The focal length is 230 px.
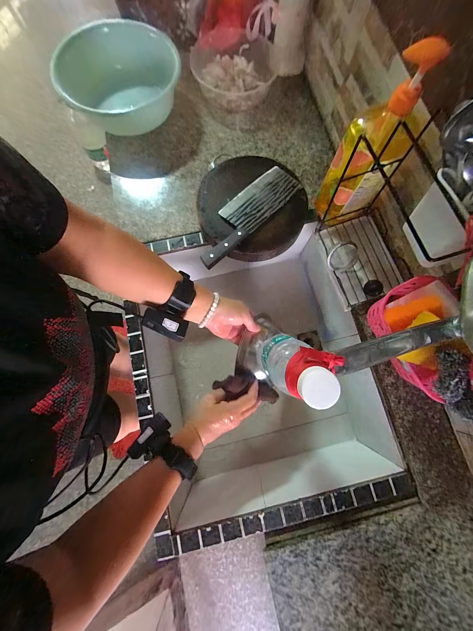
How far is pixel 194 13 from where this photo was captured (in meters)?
0.735

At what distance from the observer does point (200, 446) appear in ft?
1.247

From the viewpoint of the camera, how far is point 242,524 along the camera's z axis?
1.466ft

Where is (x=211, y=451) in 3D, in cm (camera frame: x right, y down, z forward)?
(-7.0, 37.7, 64.4)

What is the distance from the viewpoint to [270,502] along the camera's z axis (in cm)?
47.1

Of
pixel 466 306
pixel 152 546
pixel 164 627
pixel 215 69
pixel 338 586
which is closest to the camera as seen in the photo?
pixel 466 306

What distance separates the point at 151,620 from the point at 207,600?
1.195ft

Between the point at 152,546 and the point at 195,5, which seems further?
the point at 152,546

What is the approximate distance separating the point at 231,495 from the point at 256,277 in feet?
1.887

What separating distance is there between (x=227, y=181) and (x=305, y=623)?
0.880 metres

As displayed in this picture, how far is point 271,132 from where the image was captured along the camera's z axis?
24.55 inches

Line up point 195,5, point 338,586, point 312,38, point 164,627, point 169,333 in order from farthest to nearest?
1. point 164,627
2. point 195,5
3. point 312,38
4. point 338,586
5. point 169,333

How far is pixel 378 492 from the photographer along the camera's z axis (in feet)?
1.559

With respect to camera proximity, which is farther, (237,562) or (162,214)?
(237,562)

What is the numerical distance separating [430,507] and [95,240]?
2.389ft

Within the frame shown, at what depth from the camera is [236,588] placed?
105.3 centimetres

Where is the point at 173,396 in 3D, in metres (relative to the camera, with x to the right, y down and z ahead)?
(-0.166, 0.213, 0.611)

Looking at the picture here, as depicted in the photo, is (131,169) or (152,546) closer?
(131,169)

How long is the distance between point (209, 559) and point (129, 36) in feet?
6.108

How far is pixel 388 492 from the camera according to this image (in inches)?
18.56

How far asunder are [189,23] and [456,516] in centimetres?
150.9

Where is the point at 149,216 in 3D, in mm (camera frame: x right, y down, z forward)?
(-216, -246, 579)

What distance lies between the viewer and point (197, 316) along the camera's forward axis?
0.408 meters
